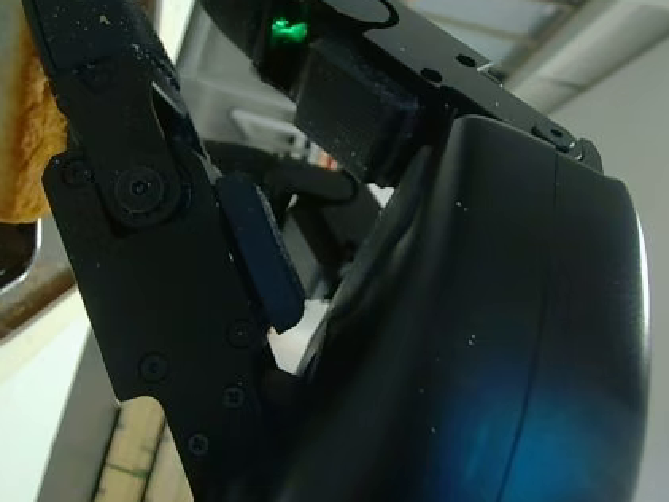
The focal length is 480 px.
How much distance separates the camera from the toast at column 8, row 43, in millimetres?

About 95 millimetres.

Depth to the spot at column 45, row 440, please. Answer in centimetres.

About 51.6 centimetres.

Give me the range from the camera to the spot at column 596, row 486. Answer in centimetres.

About 5.9 centimetres.

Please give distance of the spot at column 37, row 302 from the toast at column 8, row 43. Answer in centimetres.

About 8.1 centimetres.

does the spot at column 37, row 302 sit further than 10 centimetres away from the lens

Yes.

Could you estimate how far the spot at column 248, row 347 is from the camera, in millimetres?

About 72 millimetres.

